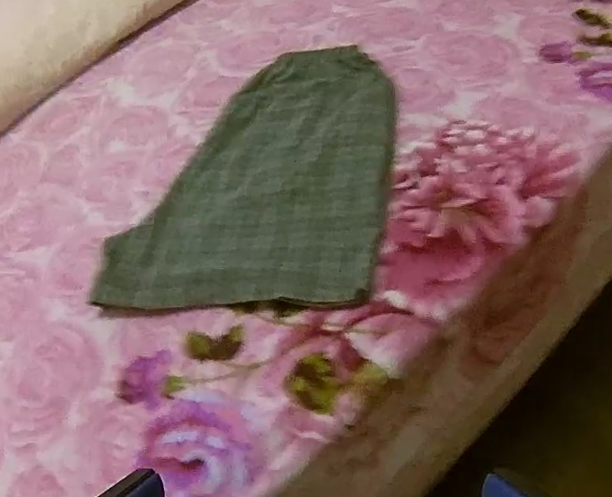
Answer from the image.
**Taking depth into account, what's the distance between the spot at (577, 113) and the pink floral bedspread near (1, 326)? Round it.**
roughly 27 inches

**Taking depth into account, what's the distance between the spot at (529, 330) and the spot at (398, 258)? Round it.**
roughly 8 inches

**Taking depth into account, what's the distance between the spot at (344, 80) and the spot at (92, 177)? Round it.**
roughly 13 inches

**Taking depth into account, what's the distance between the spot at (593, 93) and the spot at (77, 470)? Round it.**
roughly 27 inches

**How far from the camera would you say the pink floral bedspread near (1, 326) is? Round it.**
roughly 24 inches

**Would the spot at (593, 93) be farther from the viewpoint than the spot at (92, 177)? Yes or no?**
no

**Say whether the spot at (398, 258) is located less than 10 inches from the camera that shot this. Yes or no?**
no

